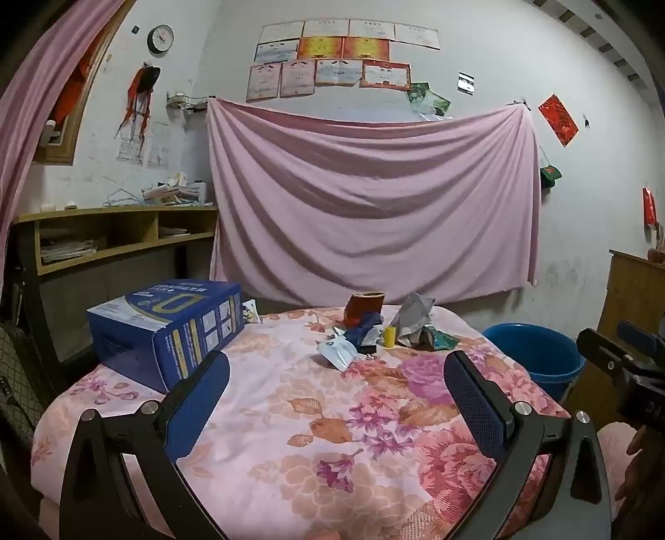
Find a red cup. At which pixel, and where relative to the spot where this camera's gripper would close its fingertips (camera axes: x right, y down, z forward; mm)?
[364,308], offset (49, 9, 275)

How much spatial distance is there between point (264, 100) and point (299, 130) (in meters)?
0.347

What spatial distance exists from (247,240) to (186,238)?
1.015 ft

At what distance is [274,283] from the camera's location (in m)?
1.244

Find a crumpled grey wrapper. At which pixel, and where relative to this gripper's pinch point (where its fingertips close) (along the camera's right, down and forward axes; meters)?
(412, 318), offset (0.119, 0.023, 0.241)

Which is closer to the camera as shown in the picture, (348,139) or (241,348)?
(241,348)

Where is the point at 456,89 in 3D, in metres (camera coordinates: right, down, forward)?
(0.712, -1.103, 1.039)

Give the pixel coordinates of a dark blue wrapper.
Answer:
[366, 330]

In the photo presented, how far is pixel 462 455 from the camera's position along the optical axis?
14.3 cm

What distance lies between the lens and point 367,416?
203mm

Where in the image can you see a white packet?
[339, 353]

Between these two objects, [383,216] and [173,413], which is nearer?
[173,413]

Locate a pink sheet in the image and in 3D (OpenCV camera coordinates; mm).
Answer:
[370,200], at (178, -388, 1186)

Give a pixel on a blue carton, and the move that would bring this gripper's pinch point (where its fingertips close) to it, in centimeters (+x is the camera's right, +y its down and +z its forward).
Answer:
[166,328], offset (-15.5, 1.0, 6.7)

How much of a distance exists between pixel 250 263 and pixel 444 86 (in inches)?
58.35

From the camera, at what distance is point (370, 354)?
12.67 inches

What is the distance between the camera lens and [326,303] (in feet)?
4.129

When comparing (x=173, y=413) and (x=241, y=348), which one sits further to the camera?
(x=241, y=348)

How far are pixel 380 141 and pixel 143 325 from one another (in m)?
1.250

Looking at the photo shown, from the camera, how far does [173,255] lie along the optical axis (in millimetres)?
1337

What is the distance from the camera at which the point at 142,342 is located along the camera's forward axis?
0.186m

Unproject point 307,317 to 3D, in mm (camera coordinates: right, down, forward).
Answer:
(-48, 68, 459)

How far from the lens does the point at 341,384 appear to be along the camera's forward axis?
0.823 ft
